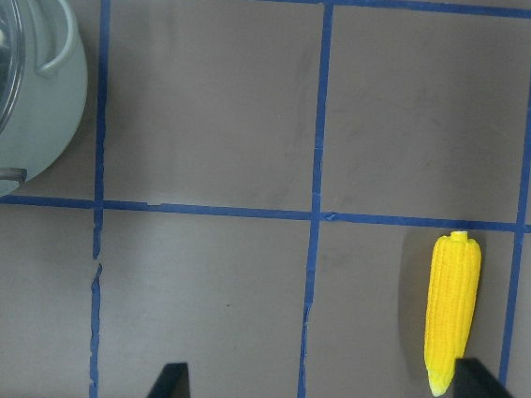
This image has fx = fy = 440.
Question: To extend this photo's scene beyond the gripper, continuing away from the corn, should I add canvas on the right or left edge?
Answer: left

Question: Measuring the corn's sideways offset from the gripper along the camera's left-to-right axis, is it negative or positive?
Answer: positive

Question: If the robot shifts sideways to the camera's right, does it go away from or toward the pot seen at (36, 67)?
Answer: away from

